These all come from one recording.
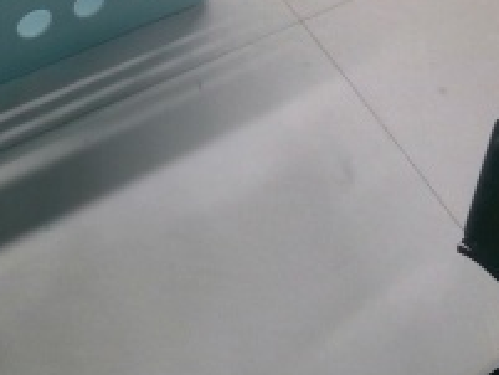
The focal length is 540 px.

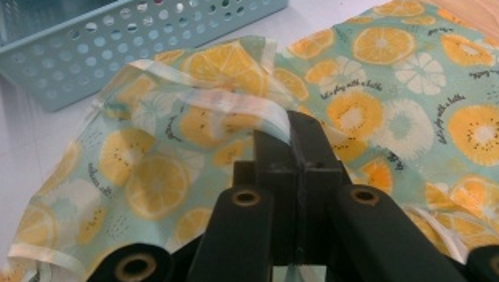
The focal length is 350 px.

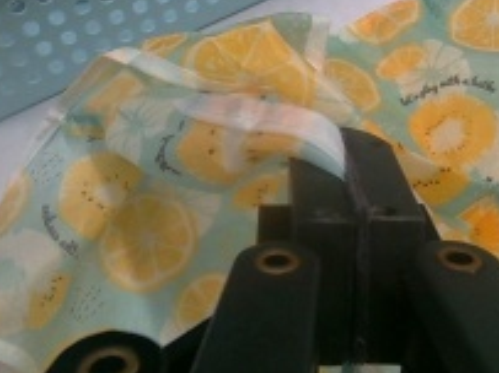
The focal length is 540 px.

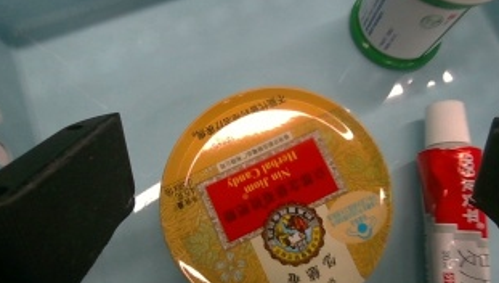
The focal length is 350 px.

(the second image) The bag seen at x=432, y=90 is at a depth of 26.3 centimetres.
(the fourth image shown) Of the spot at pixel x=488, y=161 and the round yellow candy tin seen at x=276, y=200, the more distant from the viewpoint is the round yellow candy tin seen at x=276, y=200.
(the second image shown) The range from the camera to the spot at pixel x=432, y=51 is 27.8 centimetres.
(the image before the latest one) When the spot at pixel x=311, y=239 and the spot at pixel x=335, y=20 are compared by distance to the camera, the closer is the spot at pixel x=311, y=239.
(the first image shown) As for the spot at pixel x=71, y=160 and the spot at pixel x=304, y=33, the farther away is the spot at pixel x=304, y=33.
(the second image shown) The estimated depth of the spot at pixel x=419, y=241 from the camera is 6.1 centimetres.
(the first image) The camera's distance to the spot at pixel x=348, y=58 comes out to 17.3 centimetres.
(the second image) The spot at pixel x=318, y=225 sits 8.2 centimetres from the camera.
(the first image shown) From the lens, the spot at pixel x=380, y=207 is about 15.4 centimetres away.
